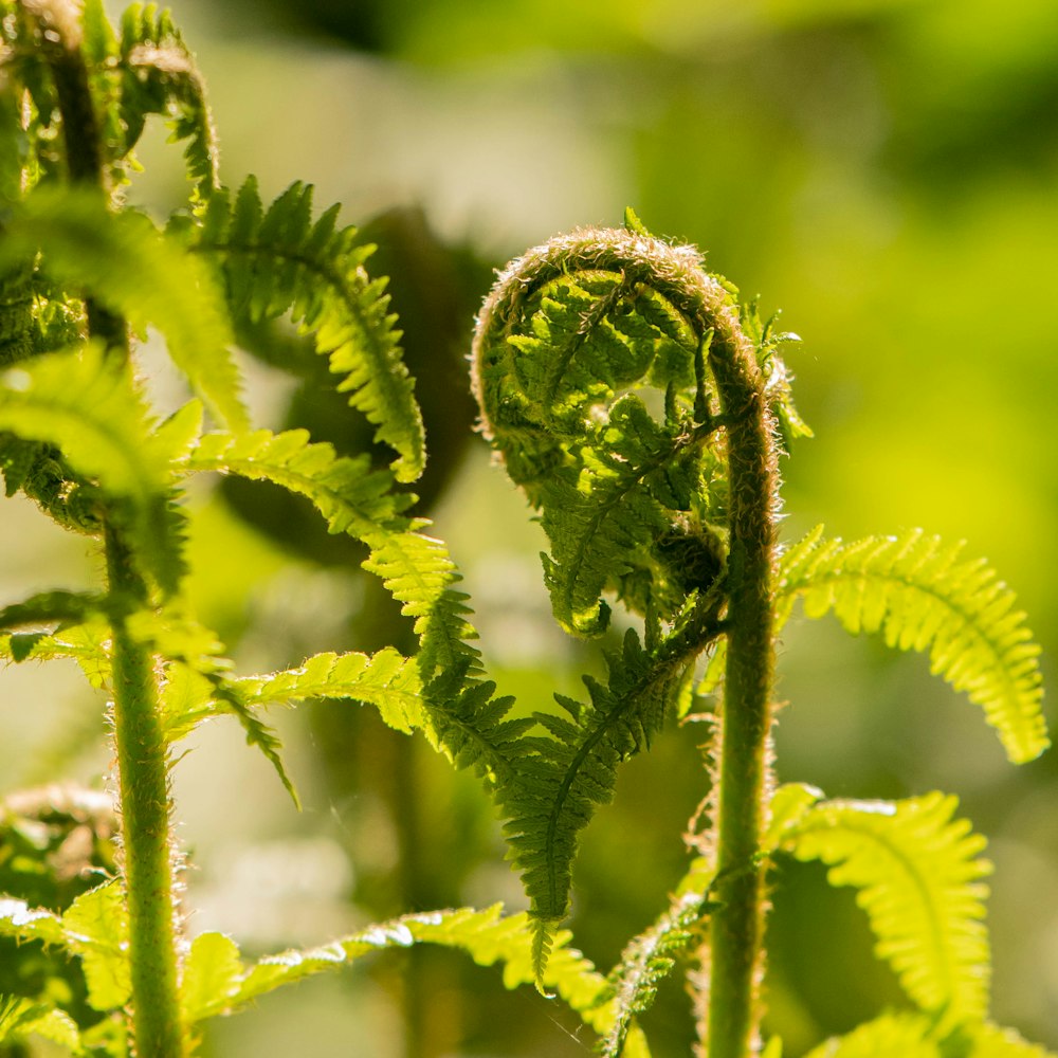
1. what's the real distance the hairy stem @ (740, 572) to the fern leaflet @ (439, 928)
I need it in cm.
6.2
